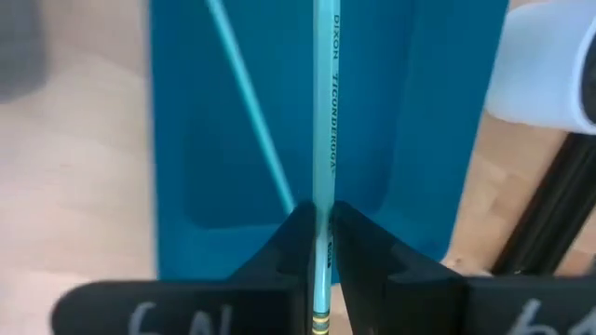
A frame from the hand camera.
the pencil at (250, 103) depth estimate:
8.0 inches
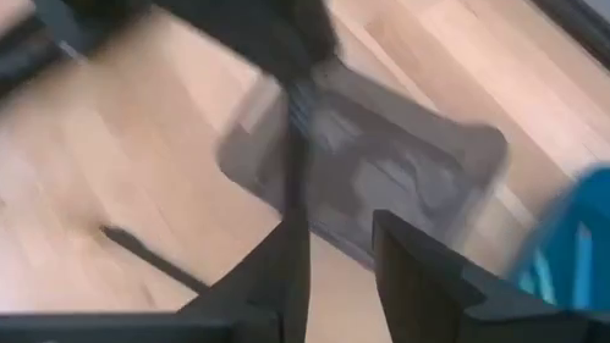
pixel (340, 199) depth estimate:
15.0 inches
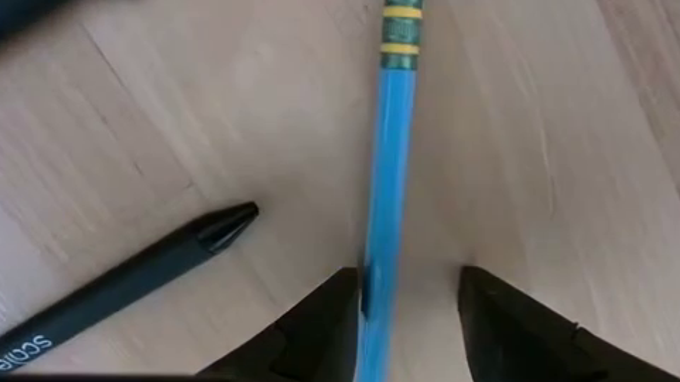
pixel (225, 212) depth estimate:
4.2 inches
